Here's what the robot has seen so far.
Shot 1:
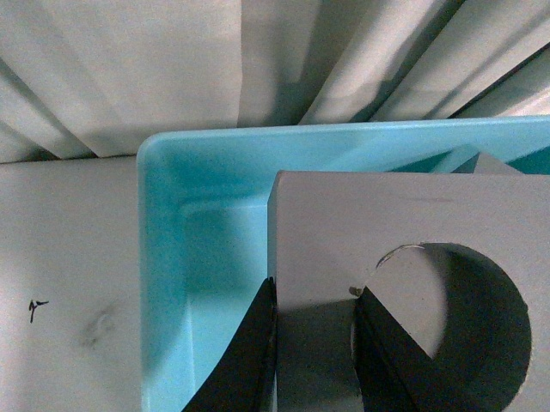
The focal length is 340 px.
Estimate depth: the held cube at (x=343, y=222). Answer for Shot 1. Approximately 3.5 inches.
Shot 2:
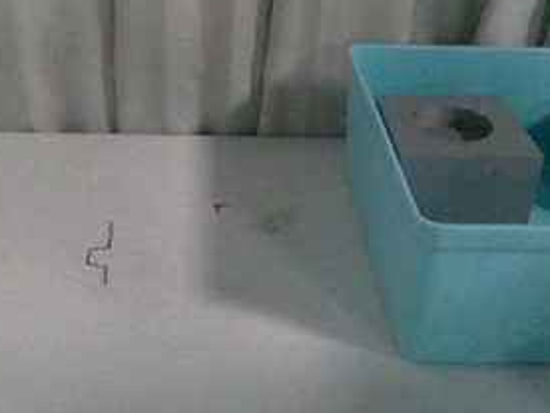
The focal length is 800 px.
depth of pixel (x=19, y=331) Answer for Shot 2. Approximately 18.4 inches.
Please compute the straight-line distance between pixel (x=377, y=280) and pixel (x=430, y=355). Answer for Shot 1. Approximately 1.0 inches.
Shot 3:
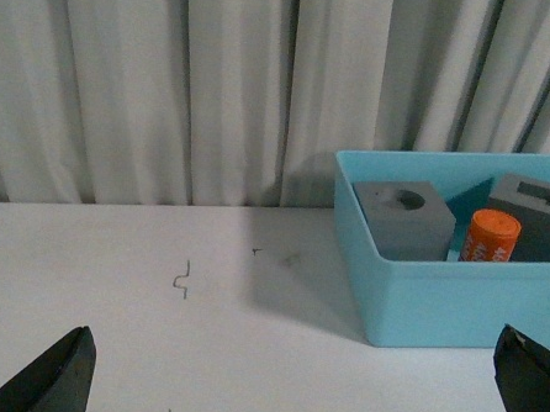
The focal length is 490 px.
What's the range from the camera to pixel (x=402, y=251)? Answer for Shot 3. Approximately 20.4 inches.
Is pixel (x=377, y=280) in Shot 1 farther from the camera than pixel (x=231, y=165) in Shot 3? No.
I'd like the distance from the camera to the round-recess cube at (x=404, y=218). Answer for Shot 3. Approximately 19.9 inches.
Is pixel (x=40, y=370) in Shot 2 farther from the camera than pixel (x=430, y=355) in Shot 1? Yes.
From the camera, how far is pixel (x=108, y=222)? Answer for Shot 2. Approximately 22.1 inches.
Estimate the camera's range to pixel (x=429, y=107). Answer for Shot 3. Approximately 24.3 inches.
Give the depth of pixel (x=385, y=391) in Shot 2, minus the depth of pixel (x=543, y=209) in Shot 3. -3.1 inches.
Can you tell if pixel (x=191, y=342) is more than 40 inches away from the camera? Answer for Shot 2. No.
